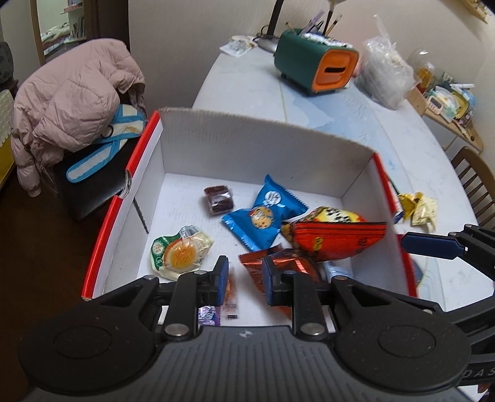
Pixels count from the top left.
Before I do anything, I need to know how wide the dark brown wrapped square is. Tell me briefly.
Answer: About 0.031 meters across.
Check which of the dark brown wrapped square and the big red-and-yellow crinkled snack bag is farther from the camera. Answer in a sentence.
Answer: The dark brown wrapped square sits farther back.
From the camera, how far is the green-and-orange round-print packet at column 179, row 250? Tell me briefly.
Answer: 0.222 meters, roughly.
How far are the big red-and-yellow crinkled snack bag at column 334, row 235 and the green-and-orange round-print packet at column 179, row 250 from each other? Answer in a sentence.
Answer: They're about 0.156 meters apart.
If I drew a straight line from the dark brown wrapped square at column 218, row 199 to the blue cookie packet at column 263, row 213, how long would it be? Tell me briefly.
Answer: Roughly 0.056 meters.
